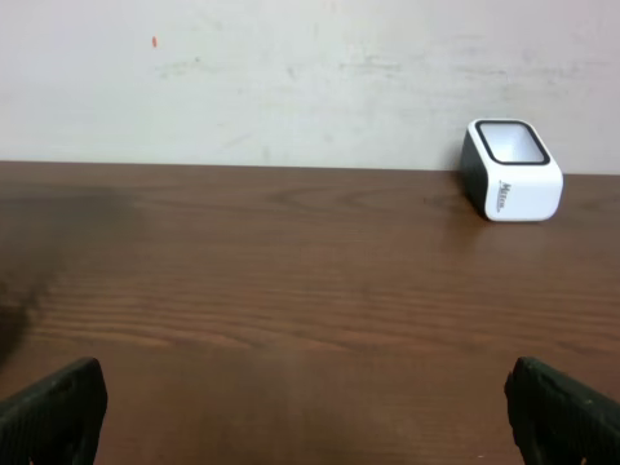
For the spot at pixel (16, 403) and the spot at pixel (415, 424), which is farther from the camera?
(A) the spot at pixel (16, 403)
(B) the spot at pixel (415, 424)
(B) the spot at pixel (415, 424)
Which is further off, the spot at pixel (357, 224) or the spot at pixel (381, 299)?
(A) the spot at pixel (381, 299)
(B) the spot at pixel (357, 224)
(B) the spot at pixel (357, 224)
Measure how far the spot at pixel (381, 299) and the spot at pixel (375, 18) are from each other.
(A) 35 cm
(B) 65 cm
(A) 35 cm
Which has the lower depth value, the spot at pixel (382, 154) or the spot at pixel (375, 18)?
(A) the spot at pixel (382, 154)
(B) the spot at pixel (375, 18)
(B) the spot at pixel (375, 18)
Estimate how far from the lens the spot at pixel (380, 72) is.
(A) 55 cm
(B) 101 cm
(A) 55 cm
